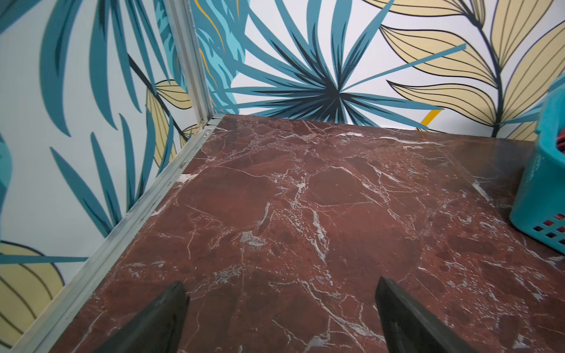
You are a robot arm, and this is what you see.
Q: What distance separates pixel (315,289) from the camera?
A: 0.202 meters.
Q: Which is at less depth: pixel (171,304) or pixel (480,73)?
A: Pixel (171,304).
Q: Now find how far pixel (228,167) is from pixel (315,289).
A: 0.216 meters.
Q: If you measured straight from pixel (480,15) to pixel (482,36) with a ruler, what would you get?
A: 0.033 meters.
